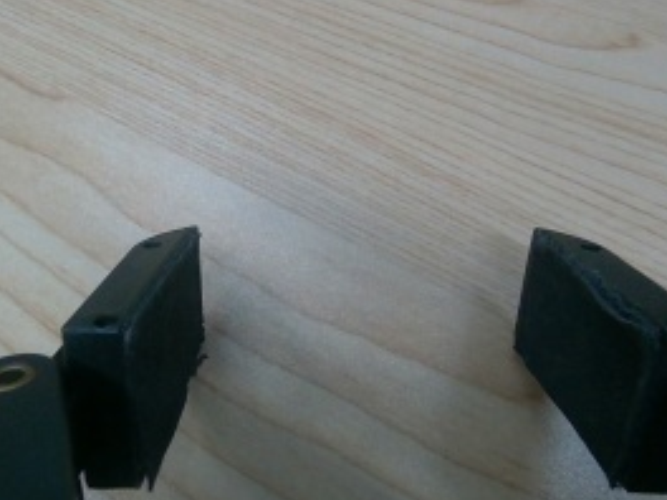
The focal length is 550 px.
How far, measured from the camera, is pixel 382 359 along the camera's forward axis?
0.345 feet

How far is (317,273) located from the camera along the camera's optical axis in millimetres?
114

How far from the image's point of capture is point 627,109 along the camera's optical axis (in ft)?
0.45

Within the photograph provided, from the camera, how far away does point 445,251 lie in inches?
4.61

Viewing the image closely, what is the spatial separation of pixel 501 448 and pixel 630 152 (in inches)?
3.05

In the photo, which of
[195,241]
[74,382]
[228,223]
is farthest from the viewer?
[228,223]

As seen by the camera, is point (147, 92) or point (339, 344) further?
point (147, 92)

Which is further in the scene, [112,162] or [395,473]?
[112,162]

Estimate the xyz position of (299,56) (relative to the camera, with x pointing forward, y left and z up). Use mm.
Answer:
(144, 9, 51)

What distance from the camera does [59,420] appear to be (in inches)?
2.16

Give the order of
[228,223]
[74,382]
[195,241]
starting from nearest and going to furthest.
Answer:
[74,382] → [195,241] → [228,223]

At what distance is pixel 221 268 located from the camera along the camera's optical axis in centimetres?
11.3

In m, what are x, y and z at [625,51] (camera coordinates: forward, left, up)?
(0.148, -0.077, 0.052)

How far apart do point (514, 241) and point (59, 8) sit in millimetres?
138

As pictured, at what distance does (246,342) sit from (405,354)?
0.03 meters

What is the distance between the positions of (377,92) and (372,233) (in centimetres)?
4.1

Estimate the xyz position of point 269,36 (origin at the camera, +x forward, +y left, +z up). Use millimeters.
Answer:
(147, 17, 58)

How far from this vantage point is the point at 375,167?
0.13 metres

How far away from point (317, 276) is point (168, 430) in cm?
4.7

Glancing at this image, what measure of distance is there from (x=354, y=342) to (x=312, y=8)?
0.320ft

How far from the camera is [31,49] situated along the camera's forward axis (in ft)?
0.47

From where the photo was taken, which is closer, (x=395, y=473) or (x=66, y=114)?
(x=395, y=473)

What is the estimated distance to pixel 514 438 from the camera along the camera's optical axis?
0.325ft
